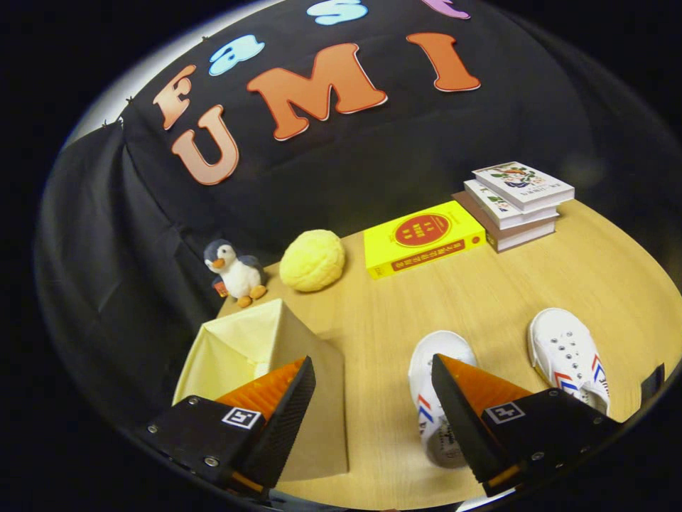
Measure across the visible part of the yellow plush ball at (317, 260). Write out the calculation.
Physical span ≈ 15.0 cm
Edges: (281, 260), (344, 260)
Span in the image = 344 − 281 = 63 px
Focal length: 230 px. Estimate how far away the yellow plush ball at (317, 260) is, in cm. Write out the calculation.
Distance = focal length × physical span ÷ span in the image = 230 × 15.0 ÷ 63 = 54.8 cm
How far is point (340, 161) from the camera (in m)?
0.672
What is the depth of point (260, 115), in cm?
55.1
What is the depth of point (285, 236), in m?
0.867
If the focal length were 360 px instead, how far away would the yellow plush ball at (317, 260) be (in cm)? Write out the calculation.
Distance = focal length × physical span ÷ span in the image = 360 × 15.0 ÷ 63 = 85.7 cm
